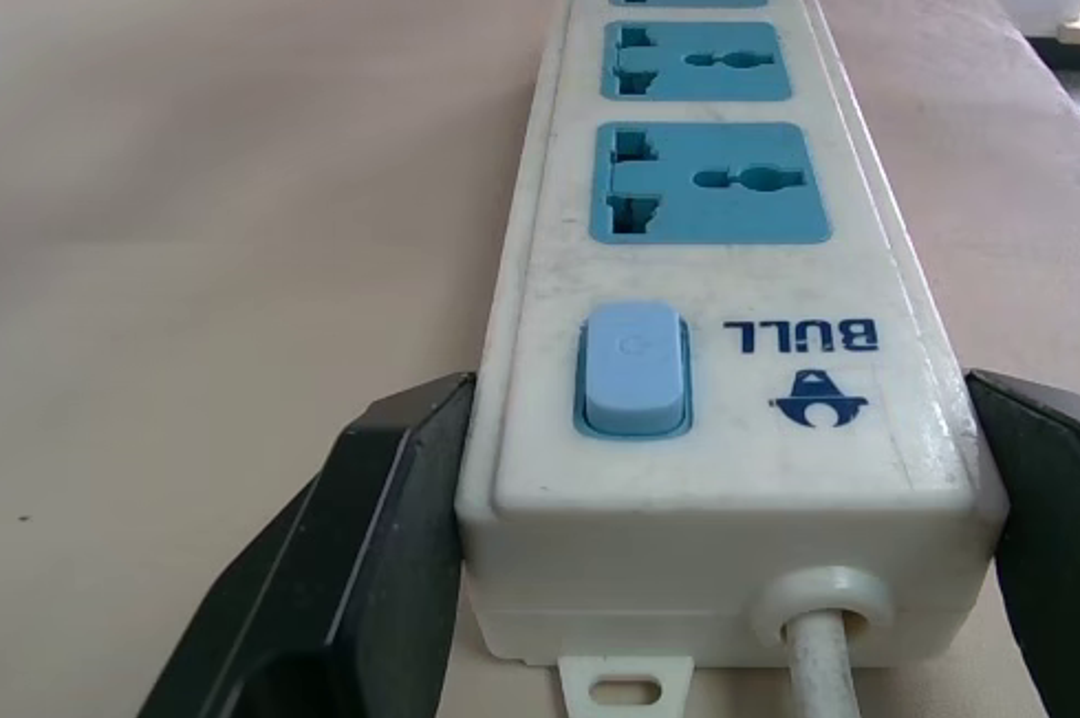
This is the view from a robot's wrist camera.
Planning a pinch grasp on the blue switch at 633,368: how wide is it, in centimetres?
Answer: 1.2 cm
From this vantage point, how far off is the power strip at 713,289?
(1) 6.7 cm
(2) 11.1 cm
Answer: (2)
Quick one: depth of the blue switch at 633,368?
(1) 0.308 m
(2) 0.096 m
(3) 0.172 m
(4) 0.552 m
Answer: (2)
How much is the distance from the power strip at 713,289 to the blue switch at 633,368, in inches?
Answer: 0.8 in
